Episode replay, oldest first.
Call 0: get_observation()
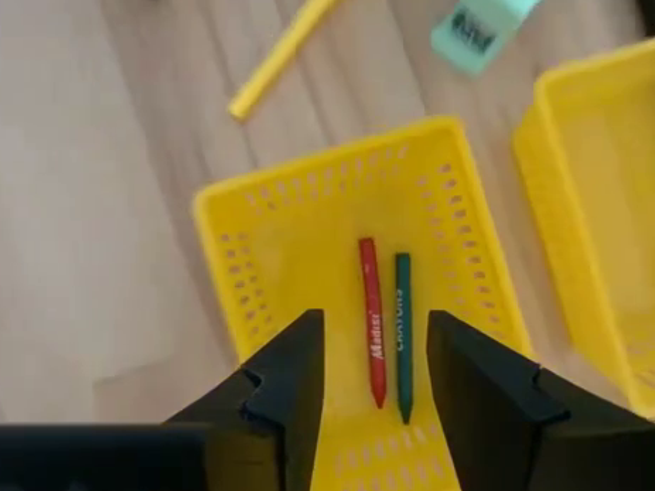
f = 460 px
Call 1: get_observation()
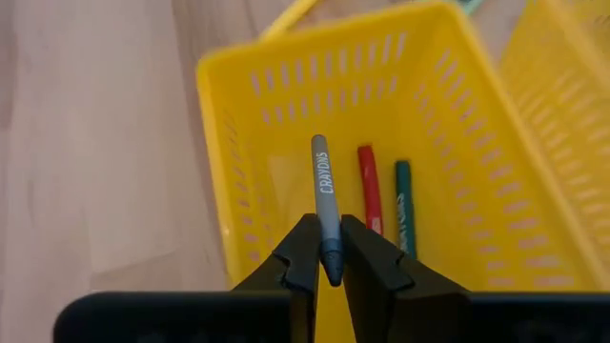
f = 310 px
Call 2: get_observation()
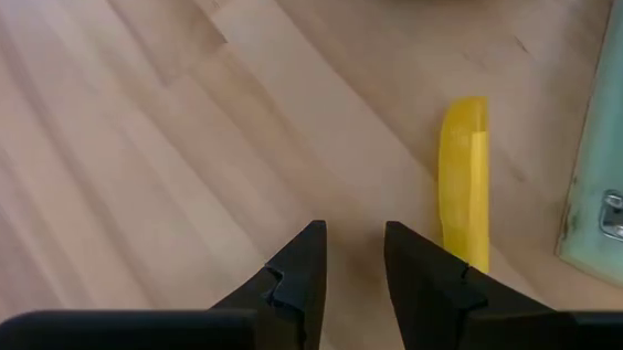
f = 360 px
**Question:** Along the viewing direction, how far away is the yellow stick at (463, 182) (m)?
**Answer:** 0.102 metres

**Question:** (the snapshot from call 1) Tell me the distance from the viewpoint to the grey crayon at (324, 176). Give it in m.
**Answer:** 0.117 metres

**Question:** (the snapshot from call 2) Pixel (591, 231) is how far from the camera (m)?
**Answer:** 0.099 metres

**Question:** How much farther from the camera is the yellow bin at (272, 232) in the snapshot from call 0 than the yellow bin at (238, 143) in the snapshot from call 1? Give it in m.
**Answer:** 0.093 metres

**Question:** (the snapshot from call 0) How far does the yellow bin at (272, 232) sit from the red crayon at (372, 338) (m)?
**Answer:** 0.074 metres

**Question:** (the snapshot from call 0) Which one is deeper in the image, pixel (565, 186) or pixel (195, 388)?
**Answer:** pixel (195, 388)

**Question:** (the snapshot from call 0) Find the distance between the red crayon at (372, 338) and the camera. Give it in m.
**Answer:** 0.231 metres

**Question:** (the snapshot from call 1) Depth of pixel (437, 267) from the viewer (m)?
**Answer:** 0.146 metres

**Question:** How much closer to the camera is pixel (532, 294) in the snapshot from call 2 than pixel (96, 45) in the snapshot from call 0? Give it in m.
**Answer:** 0.132 metres

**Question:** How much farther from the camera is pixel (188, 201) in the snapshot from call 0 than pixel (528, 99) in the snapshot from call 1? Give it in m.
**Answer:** 0.077 metres

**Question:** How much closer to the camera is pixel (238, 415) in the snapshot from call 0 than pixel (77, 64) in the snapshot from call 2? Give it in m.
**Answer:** 0.068 metres

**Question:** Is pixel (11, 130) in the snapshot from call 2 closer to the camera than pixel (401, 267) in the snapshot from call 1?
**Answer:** nope

